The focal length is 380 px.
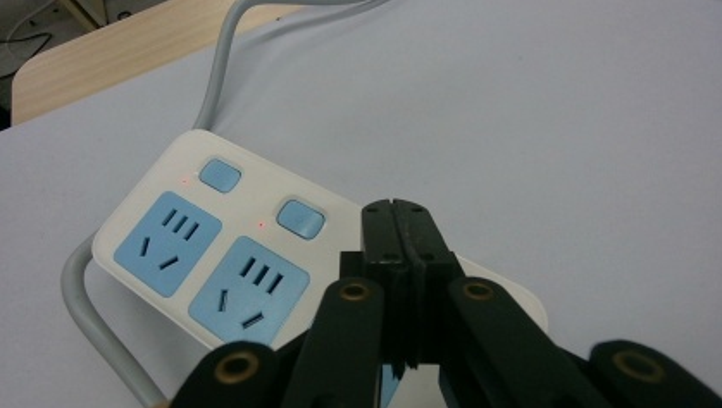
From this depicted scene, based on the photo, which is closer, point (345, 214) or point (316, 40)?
point (345, 214)

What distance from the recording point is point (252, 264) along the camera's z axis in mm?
137

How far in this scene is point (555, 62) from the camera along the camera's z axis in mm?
194

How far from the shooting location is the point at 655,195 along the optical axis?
6.26 inches

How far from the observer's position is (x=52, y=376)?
15.9 cm

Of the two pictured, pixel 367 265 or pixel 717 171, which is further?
pixel 717 171

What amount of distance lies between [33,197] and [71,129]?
0.144 feet

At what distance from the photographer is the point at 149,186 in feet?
0.518

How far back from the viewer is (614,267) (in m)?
0.149

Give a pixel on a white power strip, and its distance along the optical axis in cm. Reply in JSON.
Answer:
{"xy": [169, 234], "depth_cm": 14.6}

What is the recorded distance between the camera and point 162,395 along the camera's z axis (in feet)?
0.443

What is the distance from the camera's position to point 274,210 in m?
0.145

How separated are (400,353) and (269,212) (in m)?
0.083

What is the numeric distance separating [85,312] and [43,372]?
0.056 m

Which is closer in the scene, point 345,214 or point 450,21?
point 345,214

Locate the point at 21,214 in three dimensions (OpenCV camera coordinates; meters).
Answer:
(-0.180, 0.005, 0.197)

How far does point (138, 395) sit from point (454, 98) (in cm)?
18.6

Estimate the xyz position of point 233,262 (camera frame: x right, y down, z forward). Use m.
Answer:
(-0.047, 0.022, 0.138)
